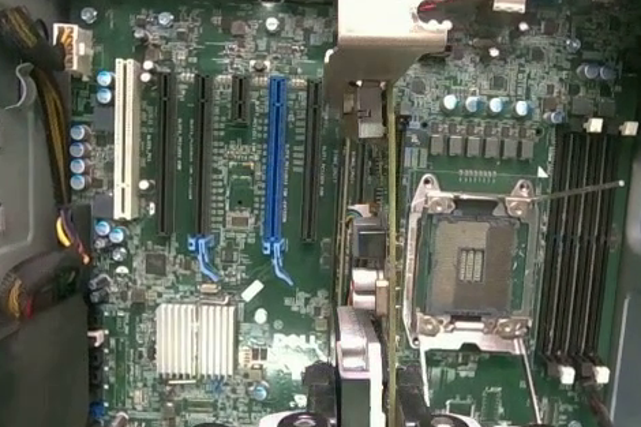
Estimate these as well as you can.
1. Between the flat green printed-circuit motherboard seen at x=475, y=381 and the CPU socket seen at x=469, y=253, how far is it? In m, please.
Straight line: 0.079 m.
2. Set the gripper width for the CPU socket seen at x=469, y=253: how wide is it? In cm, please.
7.6 cm
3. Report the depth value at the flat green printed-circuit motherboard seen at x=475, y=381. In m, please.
About 0.322 m from the camera.
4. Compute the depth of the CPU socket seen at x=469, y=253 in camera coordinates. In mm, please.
About 312 mm.
